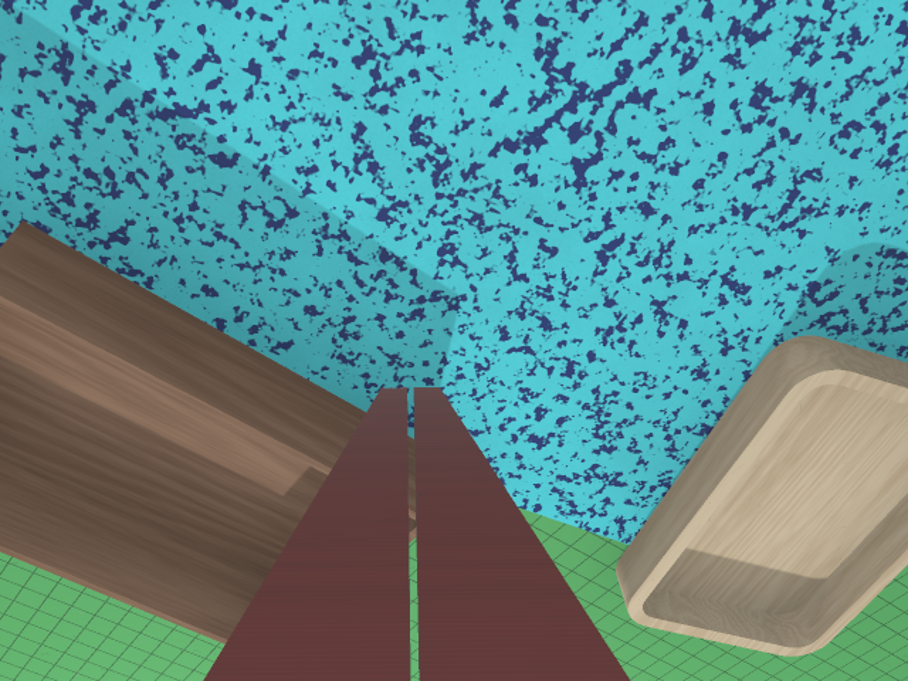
How far should the end effector advance along its axis to be level with the tray near <809, 498>? Roughly is fine.
=> 138 millimeters
Which way, and how far, should the hand shift sideways to be centered on the tray near <112, 440>? Roughly is fine.
=> 99 millimeters left
Is 70 millimeters more than the distance from the fingertips to the spot at <301, 54>?
=> no
nearest to the jaws — the spot at <101, 667> or the spot at <417, 219>?
=> the spot at <417, 219>
Along the approach direction, how far must the gripper still advance to reach the tray near <112, 440>? Roughly is fine.
=> 132 millimeters
